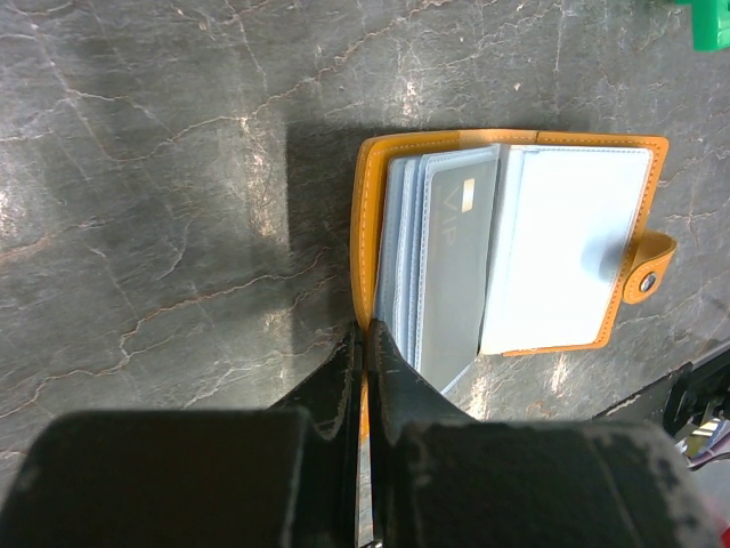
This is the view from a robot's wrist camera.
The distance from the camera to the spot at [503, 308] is 18.2 centimeters.
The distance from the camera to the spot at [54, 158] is 10.9 centimeters.
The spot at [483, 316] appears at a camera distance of 18.1 centimeters.
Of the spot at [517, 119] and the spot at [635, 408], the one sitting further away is the spot at [635, 408].
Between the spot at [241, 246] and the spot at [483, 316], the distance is 9.8 centimeters.
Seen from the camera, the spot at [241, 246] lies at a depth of 14.1 centimeters.
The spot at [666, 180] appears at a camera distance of 25.9 centimeters.
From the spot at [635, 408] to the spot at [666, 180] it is 18.8 centimeters.
